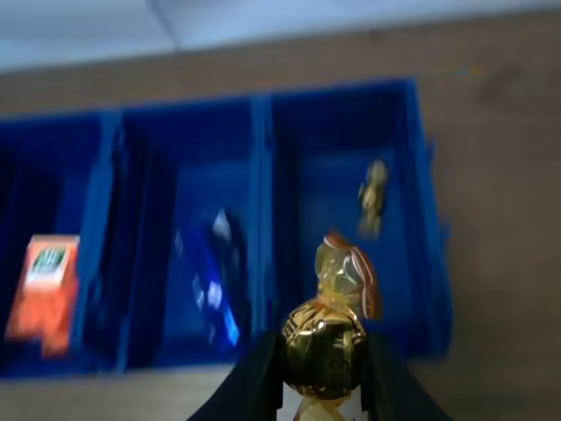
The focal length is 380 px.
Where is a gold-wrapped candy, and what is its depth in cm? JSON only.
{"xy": [323, 328], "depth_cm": 8.4}
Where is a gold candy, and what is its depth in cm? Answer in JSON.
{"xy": [374, 186], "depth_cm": 30.1}
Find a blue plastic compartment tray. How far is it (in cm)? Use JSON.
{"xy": [115, 176], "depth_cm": 23.8}
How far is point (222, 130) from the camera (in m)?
0.27
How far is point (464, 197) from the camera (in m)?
0.30
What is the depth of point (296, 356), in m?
0.08
